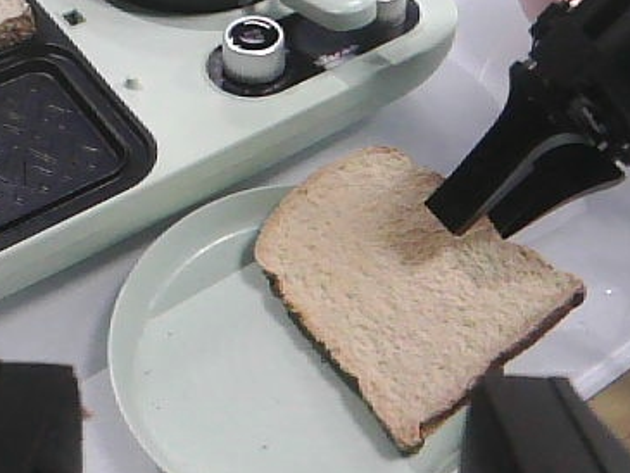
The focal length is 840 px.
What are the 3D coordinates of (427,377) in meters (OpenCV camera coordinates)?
(0.050, 0.063, 0.380)

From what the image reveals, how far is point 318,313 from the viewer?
1.324 feet

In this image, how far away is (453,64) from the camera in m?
0.552

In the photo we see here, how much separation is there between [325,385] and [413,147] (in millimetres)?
171

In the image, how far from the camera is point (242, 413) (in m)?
0.385

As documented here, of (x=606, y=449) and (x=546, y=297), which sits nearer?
(x=606, y=449)

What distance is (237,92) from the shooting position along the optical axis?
43.6 centimetres

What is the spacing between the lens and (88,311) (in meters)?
0.420

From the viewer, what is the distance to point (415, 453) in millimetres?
376

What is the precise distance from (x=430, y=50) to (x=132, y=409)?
252 mm

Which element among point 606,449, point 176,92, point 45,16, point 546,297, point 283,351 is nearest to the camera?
point 606,449

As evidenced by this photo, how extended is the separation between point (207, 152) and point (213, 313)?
7.9cm

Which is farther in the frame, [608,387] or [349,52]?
[349,52]

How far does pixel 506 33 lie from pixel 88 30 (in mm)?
277

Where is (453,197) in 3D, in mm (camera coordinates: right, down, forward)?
(63, -18, 388)

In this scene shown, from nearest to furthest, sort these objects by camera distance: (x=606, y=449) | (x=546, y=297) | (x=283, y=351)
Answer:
1. (x=606, y=449)
2. (x=546, y=297)
3. (x=283, y=351)

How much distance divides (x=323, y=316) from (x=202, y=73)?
5.80 inches

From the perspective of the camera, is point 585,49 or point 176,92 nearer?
point 585,49

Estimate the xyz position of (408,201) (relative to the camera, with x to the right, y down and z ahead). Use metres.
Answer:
(0.046, -0.017, 0.419)

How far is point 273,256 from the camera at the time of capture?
422mm

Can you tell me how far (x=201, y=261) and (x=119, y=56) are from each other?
0.121 metres

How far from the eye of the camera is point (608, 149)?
1.217 ft

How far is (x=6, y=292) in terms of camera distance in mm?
389
